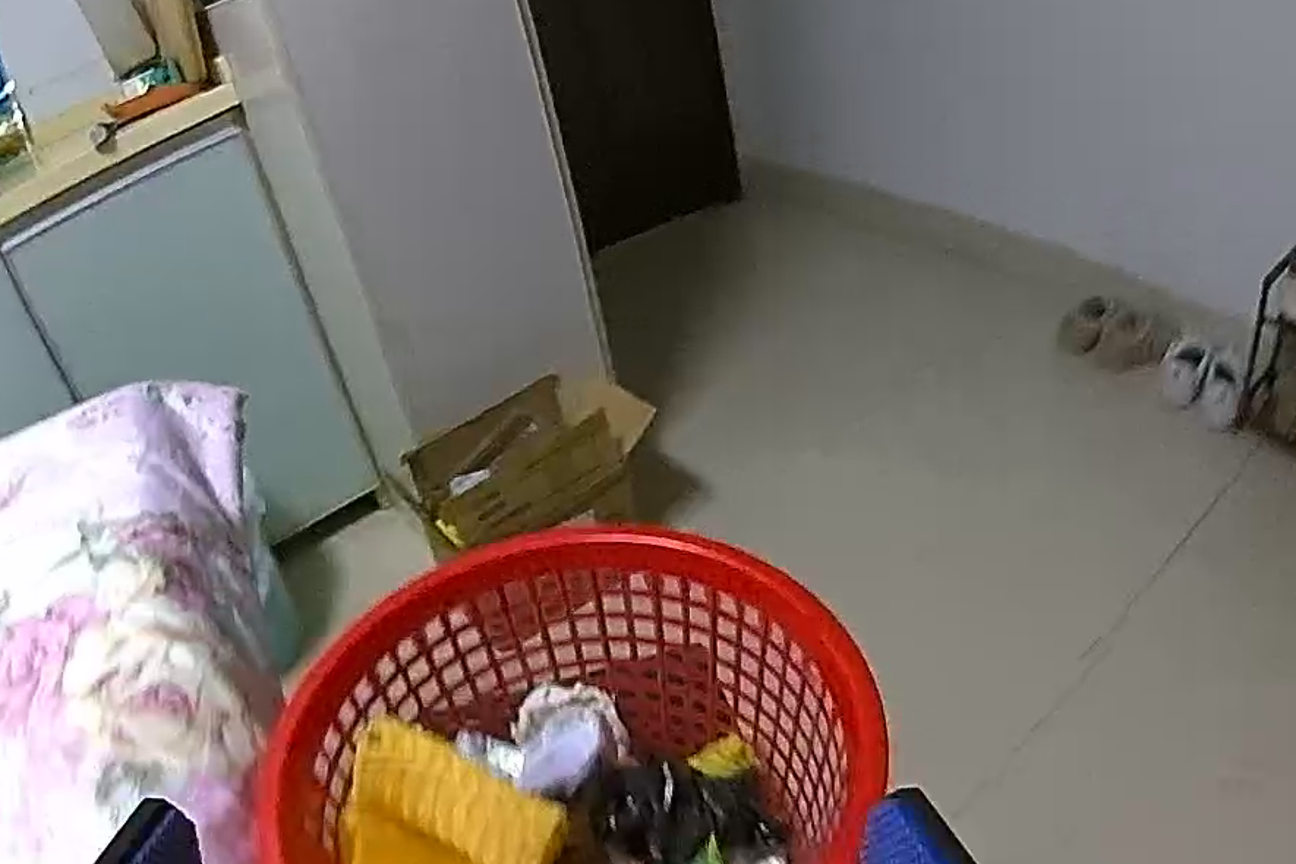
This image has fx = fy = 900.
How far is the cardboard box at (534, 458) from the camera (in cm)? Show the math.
True size ≈ 32.1 cm
Edge pixels: (408, 484), (640, 437)
Size in pixels = √((640 - 408)² + (484 - 437)²) = 237 px
Distance from the camera = focal length · true size / size in pixels = 900 · 32.1 / 237 = 121.9 cm
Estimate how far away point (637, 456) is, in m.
1.519
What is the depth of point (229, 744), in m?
0.317
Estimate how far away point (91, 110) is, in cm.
137.4
